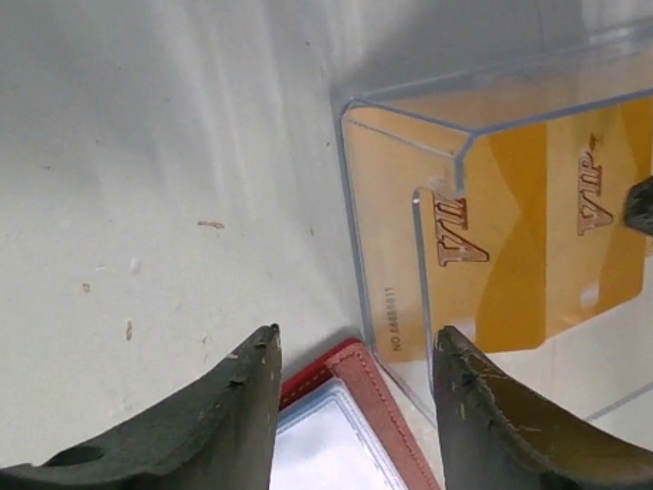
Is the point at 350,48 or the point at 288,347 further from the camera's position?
the point at 288,347

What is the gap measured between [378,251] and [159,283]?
69 mm

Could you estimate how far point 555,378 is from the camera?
25.6cm

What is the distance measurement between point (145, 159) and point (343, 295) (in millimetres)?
74

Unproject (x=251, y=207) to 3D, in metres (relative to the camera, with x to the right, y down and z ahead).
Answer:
(-0.021, -0.011, 0.175)

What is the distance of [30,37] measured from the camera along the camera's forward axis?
14.1 cm

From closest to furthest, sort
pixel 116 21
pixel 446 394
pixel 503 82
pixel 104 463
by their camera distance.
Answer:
pixel 104 463
pixel 446 394
pixel 116 21
pixel 503 82

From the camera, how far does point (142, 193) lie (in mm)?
162

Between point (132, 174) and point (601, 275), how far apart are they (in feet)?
0.501

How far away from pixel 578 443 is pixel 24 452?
15.4cm

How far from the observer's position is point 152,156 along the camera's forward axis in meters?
0.160

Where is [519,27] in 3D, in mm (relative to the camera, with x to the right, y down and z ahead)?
(61, -69, 191)

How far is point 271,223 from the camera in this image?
0.586 ft

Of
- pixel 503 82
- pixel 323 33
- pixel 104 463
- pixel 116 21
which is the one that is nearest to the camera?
pixel 104 463

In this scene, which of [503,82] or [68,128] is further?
[503,82]

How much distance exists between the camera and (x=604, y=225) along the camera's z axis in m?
0.195

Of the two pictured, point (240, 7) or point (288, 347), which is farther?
point (288, 347)

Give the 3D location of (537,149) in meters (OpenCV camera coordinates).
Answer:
(0.062, -0.028, 0.176)

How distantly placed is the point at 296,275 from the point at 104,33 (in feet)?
0.275

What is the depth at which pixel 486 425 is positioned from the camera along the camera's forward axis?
87 millimetres

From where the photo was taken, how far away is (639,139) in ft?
0.629

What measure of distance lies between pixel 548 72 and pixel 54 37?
0.486 feet

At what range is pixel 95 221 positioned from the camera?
159 mm
